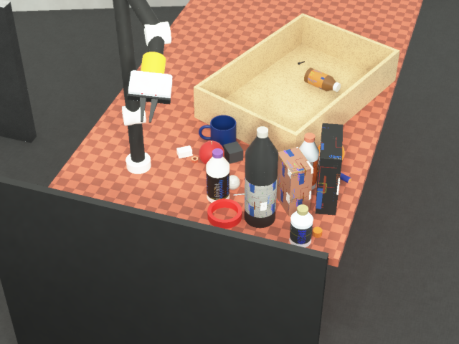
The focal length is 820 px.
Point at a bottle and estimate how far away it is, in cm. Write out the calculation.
Position in the image: (217, 177)
Edge pixels: (206, 175), (229, 175)
Size in the image = 229 - 206 = 23 px
Actual size ≈ 6.2 cm
Depth = focal length * actual size / size in the image = 820 * 6.2 / 23 = 221.0 cm
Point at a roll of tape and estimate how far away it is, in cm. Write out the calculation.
Position in the image: (224, 204)
Edge pixels: (207, 213), (241, 213)
Size in the image = 241 - 207 = 34 px
Actual size ≈ 9.4 cm
Depth = focal length * actual size / size in the image = 820 * 9.4 / 34 = 226.7 cm
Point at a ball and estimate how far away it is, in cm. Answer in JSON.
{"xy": [234, 182], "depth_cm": 238.1}
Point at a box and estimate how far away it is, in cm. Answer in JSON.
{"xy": [293, 180], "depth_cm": 223.7}
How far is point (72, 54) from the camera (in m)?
4.381
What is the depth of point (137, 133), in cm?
238.1
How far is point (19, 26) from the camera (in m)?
4.603
